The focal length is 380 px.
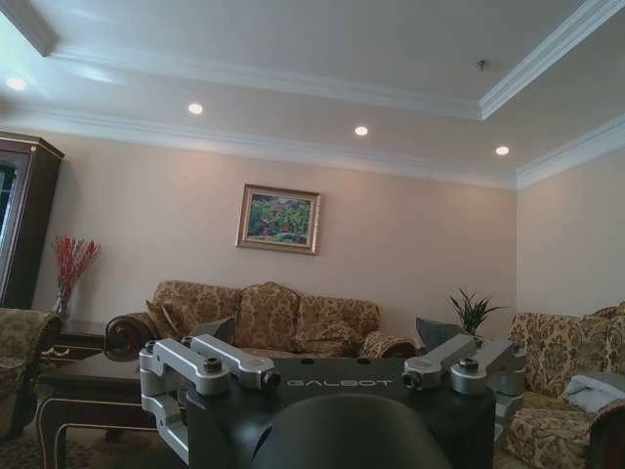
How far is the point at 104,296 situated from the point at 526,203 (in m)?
4.437

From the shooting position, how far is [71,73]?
3090 millimetres

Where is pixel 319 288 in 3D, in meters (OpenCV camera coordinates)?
(0.118, 0.512, 3.849)

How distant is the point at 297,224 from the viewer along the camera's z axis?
391.8 cm

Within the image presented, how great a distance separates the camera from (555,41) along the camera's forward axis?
237.0 centimetres

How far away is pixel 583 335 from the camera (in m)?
2.223

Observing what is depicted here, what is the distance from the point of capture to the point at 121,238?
3.700m

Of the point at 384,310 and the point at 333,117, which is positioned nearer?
the point at 333,117

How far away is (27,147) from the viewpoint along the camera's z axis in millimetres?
3298

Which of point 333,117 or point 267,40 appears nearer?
point 267,40

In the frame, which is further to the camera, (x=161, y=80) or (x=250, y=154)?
(x=250, y=154)

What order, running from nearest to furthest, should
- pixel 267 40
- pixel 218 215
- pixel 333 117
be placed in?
pixel 267 40, pixel 333 117, pixel 218 215

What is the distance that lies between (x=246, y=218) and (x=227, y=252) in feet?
1.297

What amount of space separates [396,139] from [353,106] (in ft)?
2.488

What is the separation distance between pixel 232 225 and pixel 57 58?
1.958m

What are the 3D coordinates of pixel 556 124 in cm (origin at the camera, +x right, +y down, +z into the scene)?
(210.1, -96.1, 320.1)

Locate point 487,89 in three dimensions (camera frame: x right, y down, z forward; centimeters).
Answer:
(142.2, -117.6, 299.7)

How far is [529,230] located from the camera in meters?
4.006

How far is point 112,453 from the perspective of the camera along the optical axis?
200.2 cm

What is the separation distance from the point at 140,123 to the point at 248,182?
4.071 feet

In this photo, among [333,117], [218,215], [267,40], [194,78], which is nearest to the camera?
[267,40]

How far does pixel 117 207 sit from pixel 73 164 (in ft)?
2.038

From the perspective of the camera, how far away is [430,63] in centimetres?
275.4
